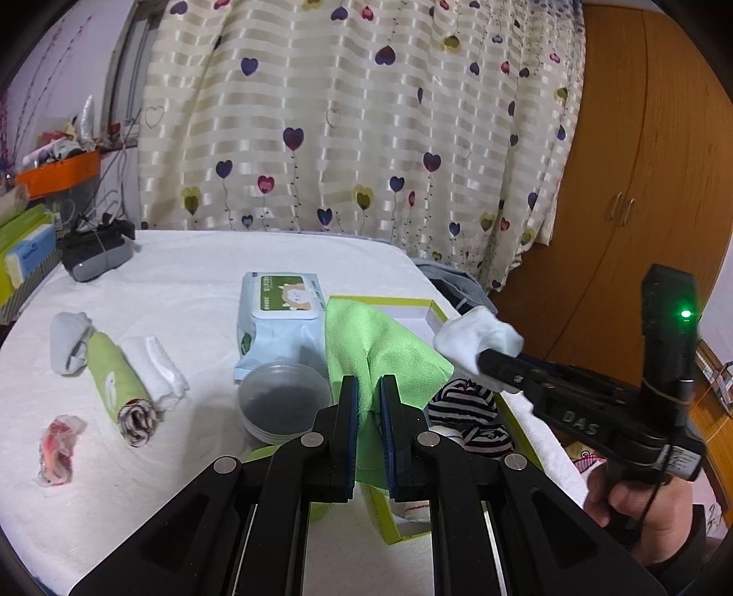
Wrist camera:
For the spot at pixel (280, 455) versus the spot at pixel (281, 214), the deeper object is the spot at pixel (281, 214).
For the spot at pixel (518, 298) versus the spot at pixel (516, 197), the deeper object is the spot at pixel (518, 298).
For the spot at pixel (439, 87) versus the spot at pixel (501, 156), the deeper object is the spot at pixel (501, 156).
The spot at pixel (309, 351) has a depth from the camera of twenty-four centimetres.
